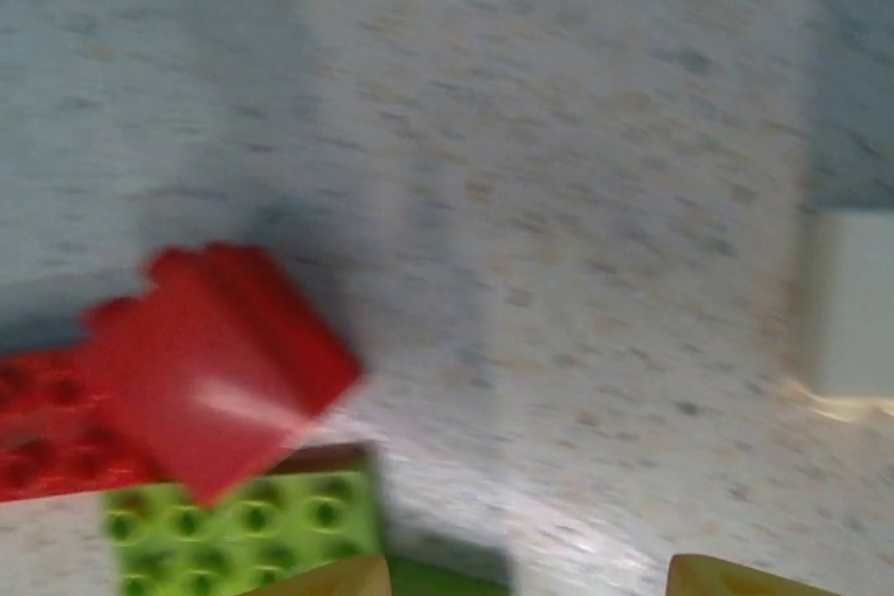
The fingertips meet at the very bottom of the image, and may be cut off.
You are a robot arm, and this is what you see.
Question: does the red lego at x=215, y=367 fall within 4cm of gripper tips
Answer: No

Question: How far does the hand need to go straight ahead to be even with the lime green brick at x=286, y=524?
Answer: 4.6cm

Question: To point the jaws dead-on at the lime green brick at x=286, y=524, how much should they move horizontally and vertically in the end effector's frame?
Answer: Left 5.4cm, down 2.9cm

